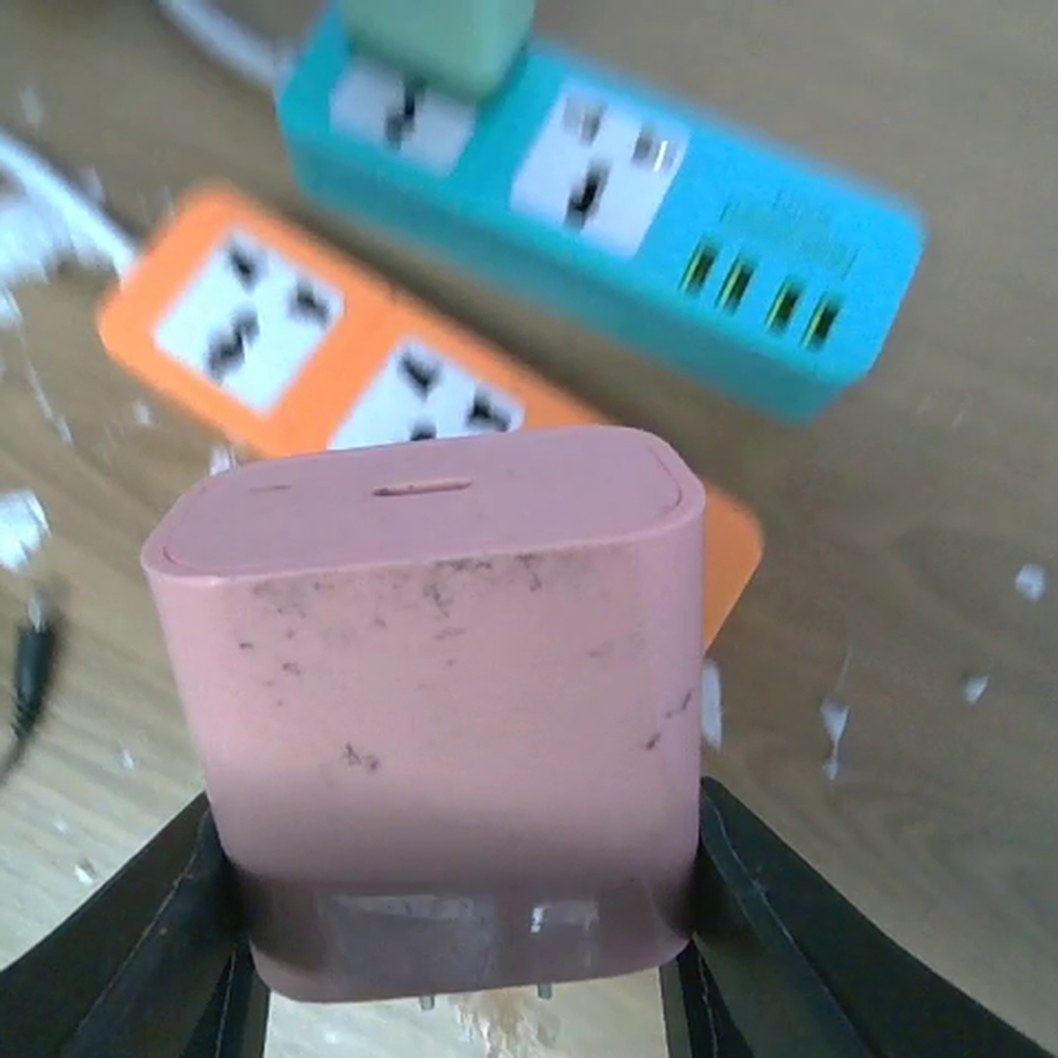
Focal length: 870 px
Operator: Which way could the orange power strip at pixel (x=241, y=318) slide in the image and risk hitting the teal power strip at pixel (x=598, y=197), right or left?
Robot: right
Operator: Turned a quarter turn clockwise, would the teal power strip at pixel (x=598, y=197) sit above the orange power strip at pixel (x=241, y=318) in the picture?
Robot: no
